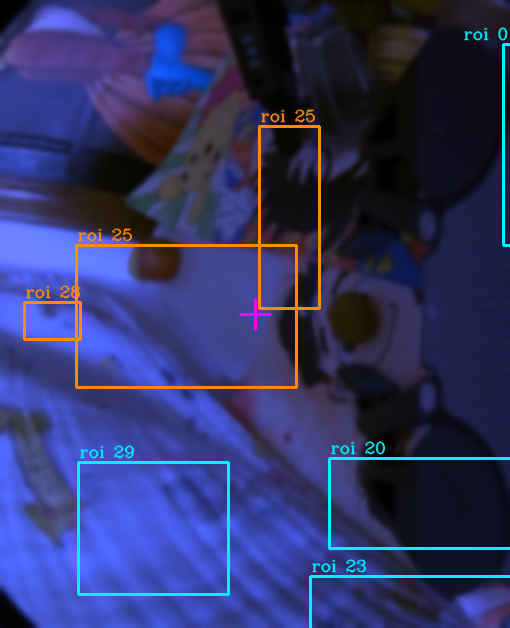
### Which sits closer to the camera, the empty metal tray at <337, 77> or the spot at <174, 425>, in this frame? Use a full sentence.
Looking at the empty metal tray at <337, 77> and the spot at <174, 425>, the camera sits closer to the spot at <174, 425>.

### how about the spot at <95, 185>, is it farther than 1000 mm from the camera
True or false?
False.

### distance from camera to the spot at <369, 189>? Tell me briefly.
The spot at <369, 189> sits 88 mm from the camera.

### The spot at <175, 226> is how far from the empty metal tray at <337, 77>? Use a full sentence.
The distance of the empty metal tray at <337, 77> from the spot at <175, 226> is about 302 mm.

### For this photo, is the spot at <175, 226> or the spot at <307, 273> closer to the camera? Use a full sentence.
Of the two, the spot at <175, 226> and the spot at <307, 273>, the one nearest the camera is the spot at <307, 273>.

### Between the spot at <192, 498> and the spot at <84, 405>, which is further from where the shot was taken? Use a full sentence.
In terms of distance to the camera, between the spot at <84, 405> and the spot at <192, 498> the larger belongs to the spot at <84, 405>.

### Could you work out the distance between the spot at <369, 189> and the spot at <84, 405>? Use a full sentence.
The straight-line distance between the spot at <369, 189> and the spot at <84, 405> is 162 mm.

